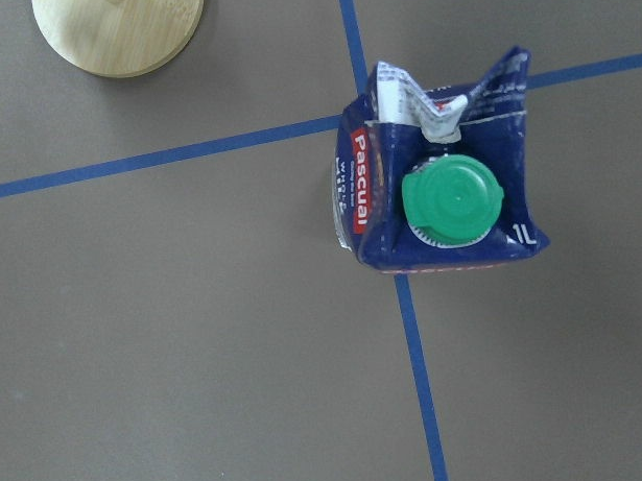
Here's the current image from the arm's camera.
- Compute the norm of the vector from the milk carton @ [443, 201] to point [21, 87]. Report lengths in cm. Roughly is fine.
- approx 35 cm
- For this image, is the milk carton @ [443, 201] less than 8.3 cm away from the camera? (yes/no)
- No
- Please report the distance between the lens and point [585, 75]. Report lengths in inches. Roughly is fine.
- Its depth is about 14 in.
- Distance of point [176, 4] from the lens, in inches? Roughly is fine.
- 14 in or so.
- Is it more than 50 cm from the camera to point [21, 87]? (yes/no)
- No
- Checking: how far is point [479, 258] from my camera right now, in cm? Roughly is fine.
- It's about 18 cm away.
